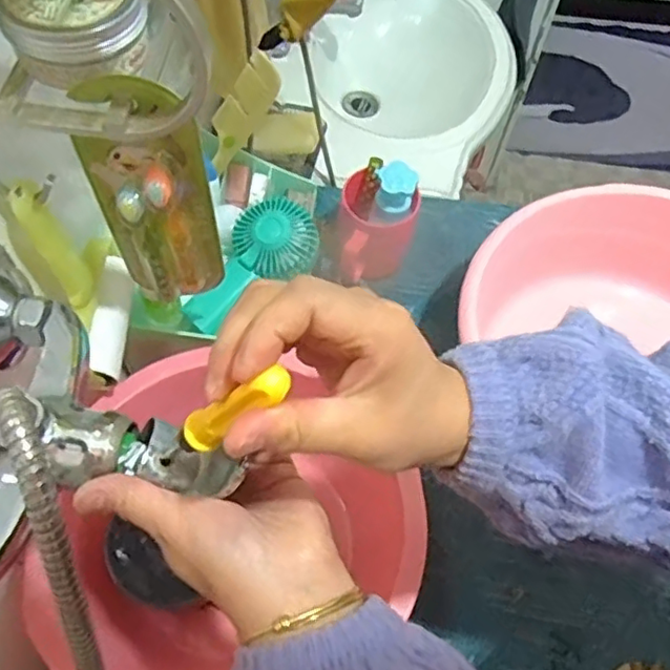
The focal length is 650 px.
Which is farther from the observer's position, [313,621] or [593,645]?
[593,645]

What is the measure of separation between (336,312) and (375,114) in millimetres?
953

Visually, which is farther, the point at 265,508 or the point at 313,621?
the point at 265,508

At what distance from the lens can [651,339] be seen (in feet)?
2.411

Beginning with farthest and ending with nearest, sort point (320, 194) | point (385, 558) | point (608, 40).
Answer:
point (608, 40) → point (320, 194) → point (385, 558)

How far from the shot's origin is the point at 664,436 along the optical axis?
0.908 feet

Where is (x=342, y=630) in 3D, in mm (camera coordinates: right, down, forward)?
(3, 126, 275)

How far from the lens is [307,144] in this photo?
2.674 ft

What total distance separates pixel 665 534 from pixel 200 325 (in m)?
0.390

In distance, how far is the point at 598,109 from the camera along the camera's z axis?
210.9 cm

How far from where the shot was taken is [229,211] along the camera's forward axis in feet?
1.986

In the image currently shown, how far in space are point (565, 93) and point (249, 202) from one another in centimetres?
174.9

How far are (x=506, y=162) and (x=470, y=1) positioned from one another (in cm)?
81.7

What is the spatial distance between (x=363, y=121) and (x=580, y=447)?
934mm

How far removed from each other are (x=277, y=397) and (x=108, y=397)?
0.313 meters

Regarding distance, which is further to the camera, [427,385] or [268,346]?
[427,385]

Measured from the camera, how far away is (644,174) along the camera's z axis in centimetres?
186.3

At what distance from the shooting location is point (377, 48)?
3.480ft

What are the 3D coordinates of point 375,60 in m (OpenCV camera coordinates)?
(0.067, -0.455, 1.071)

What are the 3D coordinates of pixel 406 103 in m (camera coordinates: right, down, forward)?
(0.123, -0.395, 1.104)

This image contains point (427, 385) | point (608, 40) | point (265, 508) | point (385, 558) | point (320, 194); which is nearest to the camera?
point (427, 385)

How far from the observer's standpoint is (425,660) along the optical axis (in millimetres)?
272

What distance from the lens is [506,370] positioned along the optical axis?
0.948 ft
